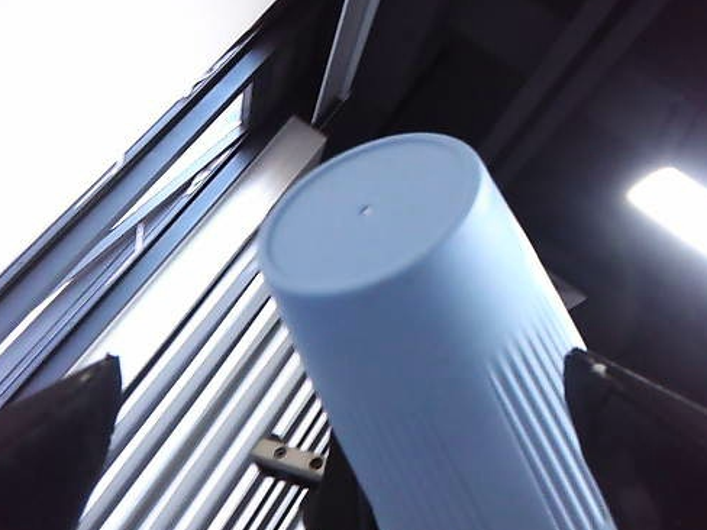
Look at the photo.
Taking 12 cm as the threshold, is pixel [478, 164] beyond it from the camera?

Yep.

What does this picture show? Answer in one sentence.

A light blue cup with ridged sides is near dark gripper fingers, with its flat base facing the camera.

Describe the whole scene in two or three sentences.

The view is tilted and shows a pale blue, ridged cup between dark gripper fingers. Behind it on the left are a bright window and a row of light-coloured slats. The upper right is a dark ceiling with a bright light on it.

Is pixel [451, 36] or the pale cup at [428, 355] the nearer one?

pale cup at [428, 355]

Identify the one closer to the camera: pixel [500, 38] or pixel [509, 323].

pixel [509, 323]

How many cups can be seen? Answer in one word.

One

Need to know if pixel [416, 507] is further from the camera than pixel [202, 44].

Nope.

